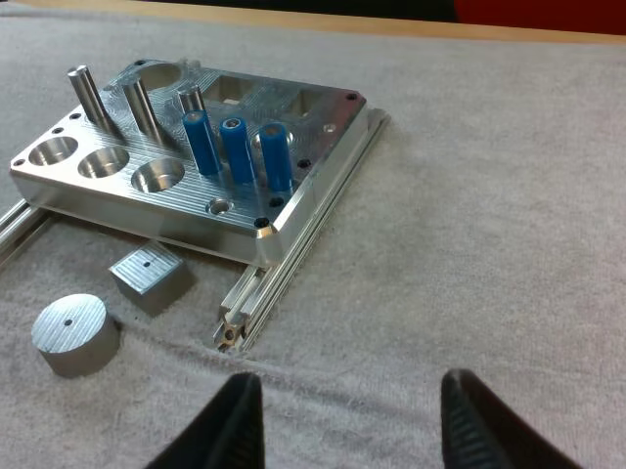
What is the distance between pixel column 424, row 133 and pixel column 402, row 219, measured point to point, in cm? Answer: 12.0
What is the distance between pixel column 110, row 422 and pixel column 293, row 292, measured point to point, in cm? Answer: 14.8
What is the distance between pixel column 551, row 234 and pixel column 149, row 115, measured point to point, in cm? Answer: 33.3
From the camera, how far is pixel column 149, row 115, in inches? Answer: 19.4
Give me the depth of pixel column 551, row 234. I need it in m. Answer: 0.452
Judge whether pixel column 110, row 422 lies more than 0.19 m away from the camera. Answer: Yes.
